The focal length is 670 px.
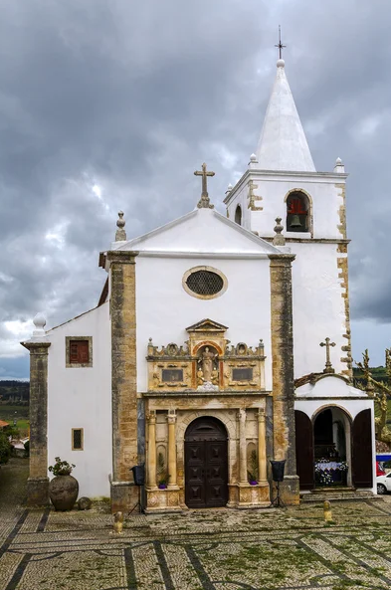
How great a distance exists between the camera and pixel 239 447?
23487 millimetres

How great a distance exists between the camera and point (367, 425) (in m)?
25.9

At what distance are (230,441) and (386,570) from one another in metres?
8.82

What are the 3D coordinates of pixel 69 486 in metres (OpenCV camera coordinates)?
(-4.36, 6.59, 23.27)

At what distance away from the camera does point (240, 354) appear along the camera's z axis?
944 inches

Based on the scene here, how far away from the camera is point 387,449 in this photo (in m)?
41.8

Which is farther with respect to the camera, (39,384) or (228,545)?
(39,384)

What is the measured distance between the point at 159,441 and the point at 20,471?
49.4 ft

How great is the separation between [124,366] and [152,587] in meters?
9.59

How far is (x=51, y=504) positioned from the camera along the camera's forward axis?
2443 centimetres

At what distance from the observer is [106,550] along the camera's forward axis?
17.8m

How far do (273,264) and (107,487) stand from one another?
10.2 meters

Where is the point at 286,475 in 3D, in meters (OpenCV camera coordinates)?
(3.18, 6.33, 23.71)

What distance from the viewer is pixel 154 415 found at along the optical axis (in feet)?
75.6

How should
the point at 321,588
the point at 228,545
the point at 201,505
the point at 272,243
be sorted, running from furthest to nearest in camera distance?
the point at 272,243
the point at 201,505
the point at 228,545
the point at 321,588

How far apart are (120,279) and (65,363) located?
417 cm

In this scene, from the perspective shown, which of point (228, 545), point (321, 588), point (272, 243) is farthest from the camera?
point (272, 243)

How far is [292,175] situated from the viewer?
29056mm

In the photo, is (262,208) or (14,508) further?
(262,208)

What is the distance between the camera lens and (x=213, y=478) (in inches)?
925

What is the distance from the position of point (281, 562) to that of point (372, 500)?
9411 mm

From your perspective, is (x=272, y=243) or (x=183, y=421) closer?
(x=183, y=421)

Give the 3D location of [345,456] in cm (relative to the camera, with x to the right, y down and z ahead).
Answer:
(588, 631, 2641)
